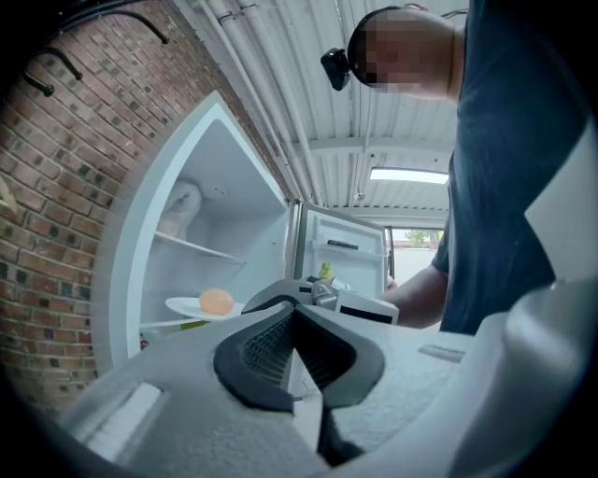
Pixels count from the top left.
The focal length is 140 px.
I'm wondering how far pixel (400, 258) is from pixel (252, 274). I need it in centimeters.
Best guess: 373.6 centimeters.
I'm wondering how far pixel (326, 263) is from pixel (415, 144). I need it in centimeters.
Best guess: 208.8 centimeters.
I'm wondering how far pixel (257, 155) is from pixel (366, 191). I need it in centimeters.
Best guess: 284.8 centimeters.
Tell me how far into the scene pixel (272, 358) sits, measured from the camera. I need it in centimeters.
The camera is 7.5 centimeters from pixel (272, 358).
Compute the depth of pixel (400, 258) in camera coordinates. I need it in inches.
It's 120.9 inches away.
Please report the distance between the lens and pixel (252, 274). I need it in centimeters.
About 54.4 centimeters.
